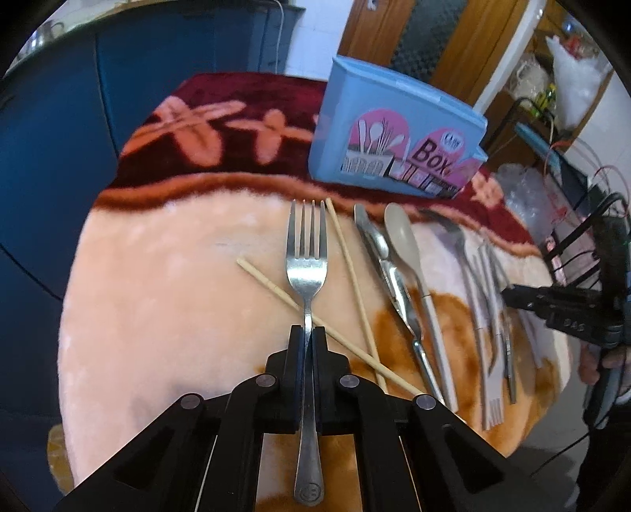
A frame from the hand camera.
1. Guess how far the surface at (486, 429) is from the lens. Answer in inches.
5 in
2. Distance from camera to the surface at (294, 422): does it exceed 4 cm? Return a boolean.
true
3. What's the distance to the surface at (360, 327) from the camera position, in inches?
6 in
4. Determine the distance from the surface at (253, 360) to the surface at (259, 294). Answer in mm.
41 mm
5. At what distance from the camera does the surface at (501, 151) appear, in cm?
60 cm
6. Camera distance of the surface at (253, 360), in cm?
13 cm
